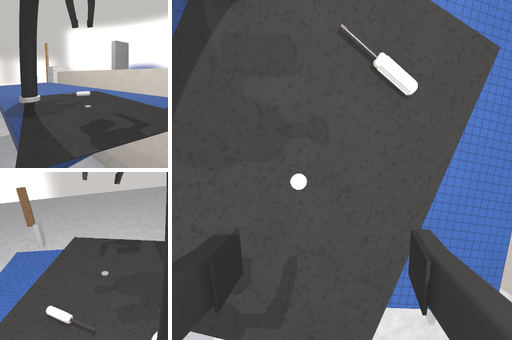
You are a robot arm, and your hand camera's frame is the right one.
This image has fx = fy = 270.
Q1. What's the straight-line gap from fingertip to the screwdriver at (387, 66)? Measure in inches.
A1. 12.8 inches

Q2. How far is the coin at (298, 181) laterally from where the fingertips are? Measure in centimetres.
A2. 6.1 centimetres left

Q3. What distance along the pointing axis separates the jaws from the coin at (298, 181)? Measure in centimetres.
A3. 26.6 centimetres

